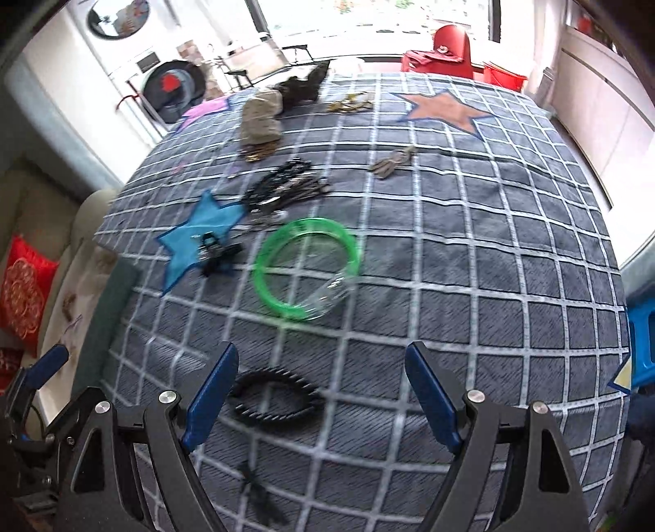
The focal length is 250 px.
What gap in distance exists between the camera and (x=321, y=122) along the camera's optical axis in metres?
0.28

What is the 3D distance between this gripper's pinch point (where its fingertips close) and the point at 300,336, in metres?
0.04

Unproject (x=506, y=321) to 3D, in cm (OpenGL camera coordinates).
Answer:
(12.5, -2.8, -13.5)

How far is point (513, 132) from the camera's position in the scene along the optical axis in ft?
0.69

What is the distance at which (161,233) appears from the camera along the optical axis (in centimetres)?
25.2

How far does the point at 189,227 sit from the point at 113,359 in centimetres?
17.1

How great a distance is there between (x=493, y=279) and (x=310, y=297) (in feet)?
0.43

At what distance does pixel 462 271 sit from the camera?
6.18 inches

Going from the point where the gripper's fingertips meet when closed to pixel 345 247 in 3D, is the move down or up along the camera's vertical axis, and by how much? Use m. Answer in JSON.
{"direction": "up", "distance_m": 0.060}

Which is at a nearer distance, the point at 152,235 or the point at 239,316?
the point at 239,316

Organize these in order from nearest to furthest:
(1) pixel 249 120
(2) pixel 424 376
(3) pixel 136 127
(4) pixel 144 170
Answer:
(2) pixel 424 376 < (1) pixel 249 120 < (4) pixel 144 170 < (3) pixel 136 127

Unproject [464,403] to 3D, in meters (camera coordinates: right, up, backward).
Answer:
(0.049, -0.042, -0.068)

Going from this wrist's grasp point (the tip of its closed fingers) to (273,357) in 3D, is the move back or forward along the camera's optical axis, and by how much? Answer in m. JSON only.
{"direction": "forward", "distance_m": 0.033}

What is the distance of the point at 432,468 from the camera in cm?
10.8

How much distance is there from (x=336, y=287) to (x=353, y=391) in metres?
0.07

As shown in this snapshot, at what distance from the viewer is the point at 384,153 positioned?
0.737ft

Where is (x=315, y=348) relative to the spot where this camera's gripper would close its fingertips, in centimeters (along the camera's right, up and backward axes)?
(-0.5, -0.8, -3.0)

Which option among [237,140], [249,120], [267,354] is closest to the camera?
[267,354]

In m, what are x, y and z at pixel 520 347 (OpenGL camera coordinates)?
(0.134, -0.046, -0.124)

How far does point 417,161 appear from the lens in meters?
0.21

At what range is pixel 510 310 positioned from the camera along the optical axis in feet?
0.45

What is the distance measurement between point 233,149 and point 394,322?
0.30 meters

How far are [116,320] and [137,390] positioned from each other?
0.289 feet

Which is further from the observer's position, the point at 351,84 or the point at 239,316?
the point at 351,84

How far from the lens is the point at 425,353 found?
9.7 centimetres

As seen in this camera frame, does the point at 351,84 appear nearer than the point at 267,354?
No

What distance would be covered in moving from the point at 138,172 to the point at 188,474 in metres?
0.54
